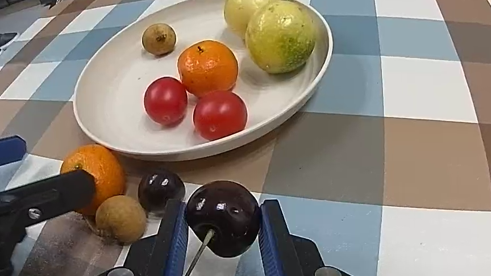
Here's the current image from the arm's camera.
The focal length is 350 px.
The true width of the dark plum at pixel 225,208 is 2.9 cm.
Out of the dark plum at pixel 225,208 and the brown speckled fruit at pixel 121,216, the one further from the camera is the brown speckled fruit.
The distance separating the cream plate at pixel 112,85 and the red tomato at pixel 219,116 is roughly 14.2 cm.
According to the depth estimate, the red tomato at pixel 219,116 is 21.5 cm from the camera.
